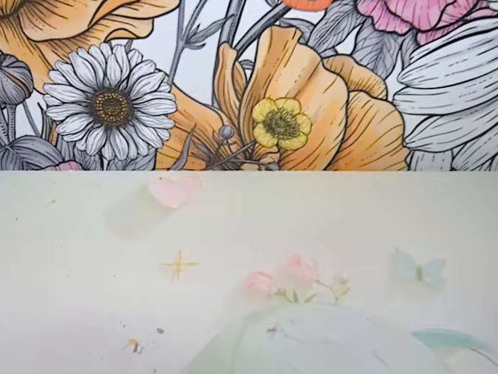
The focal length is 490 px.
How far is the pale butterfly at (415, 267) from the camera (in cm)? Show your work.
True size ≈ 4.1 cm
Opposite edges: (391, 262), (443, 274)
Apparent size = √((443 − 391)² + (274 − 262)²) = 53 px
Depth = focal length × true size / apparent size = 490 × 4.1 / 53 = 37.9 cm
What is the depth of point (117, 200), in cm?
46.6
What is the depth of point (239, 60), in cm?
43.6
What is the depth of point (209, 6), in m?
0.407
